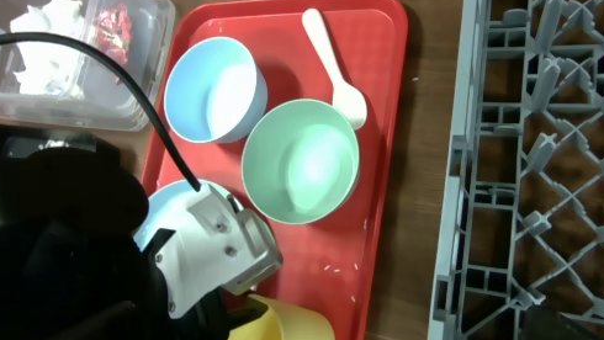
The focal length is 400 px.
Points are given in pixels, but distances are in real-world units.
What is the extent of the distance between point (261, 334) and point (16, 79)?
578mm

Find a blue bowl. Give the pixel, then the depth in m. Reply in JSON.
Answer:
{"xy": [213, 91], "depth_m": 0.487}

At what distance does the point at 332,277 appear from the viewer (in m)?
0.385

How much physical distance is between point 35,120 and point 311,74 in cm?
44.8

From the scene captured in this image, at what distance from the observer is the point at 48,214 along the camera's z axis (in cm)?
17.4

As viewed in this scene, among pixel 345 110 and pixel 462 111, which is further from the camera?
pixel 345 110

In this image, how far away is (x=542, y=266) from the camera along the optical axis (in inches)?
12.10

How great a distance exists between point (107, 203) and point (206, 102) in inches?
11.89

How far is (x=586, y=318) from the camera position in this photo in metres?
0.283

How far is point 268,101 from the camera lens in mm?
457

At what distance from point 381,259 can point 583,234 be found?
0.554ft

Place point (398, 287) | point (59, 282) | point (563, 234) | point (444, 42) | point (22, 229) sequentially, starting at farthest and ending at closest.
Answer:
point (444, 42), point (398, 287), point (563, 234), point (59, 282), point (22, 229)

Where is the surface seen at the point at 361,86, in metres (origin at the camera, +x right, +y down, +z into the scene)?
(0.063, -0.086, 0.413)

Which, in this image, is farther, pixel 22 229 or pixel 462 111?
pixel 462 111

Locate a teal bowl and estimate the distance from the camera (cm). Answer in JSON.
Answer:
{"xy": [300, 158], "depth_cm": 42.4}

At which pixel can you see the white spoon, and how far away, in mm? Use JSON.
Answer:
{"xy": [349, 100], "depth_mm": 409}

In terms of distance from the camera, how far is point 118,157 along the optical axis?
53.7cm

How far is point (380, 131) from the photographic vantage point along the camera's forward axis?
394 mm

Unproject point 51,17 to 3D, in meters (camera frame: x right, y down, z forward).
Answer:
(-0.362, -0.221, 0.606)

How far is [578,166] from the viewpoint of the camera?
31.2cm
